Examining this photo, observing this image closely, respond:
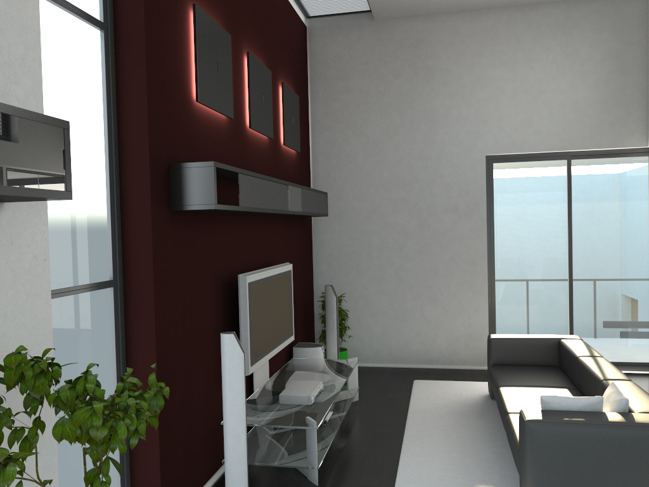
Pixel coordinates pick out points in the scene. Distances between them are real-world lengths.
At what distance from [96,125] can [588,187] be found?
587cm

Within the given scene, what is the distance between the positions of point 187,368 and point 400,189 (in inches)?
167

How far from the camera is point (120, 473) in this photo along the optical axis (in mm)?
1772

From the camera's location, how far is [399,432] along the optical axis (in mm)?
5030

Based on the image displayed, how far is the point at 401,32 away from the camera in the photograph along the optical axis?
7187 millimetres

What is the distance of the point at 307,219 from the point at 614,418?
4.56 metres

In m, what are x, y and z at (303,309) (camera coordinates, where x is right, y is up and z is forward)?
(-0.26, -0.82, 6.95)

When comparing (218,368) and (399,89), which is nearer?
(218,368)

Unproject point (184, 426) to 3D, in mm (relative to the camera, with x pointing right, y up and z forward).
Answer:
(-928, -1214, 3730)

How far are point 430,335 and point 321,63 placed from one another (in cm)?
383

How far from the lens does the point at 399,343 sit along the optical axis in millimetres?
7325

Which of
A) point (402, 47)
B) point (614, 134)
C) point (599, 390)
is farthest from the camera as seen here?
point (402, 47)

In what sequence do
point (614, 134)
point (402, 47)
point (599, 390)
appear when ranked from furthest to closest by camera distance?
point (402, 47) → point (614, 134) → point (599, 390)

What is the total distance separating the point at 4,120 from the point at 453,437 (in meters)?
4.25

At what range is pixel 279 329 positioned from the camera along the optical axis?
525 cm

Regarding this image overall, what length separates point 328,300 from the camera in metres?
6.57

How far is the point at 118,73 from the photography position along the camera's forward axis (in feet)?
11.0

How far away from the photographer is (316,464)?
402 centimetres

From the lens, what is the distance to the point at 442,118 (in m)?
7.12

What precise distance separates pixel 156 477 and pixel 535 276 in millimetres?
5265

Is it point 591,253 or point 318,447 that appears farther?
point 591,253

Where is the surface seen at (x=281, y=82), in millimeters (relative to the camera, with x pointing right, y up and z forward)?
(-477, 1772, 6174)

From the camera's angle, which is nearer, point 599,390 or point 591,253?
point 599,390
